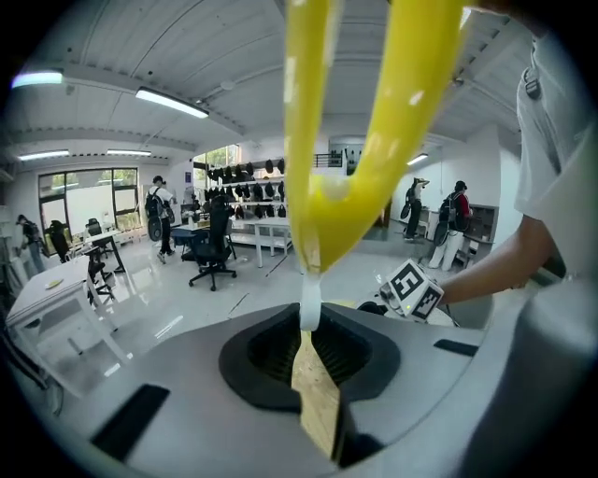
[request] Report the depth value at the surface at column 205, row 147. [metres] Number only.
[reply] 3.22
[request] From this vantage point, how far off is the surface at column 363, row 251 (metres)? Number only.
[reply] 2.93
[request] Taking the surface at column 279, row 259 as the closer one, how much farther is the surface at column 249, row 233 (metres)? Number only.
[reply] 1.04
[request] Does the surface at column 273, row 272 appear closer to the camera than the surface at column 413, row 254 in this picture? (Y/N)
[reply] Y
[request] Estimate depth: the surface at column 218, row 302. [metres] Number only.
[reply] 1.35
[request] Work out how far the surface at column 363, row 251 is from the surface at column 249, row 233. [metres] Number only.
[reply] 2.82
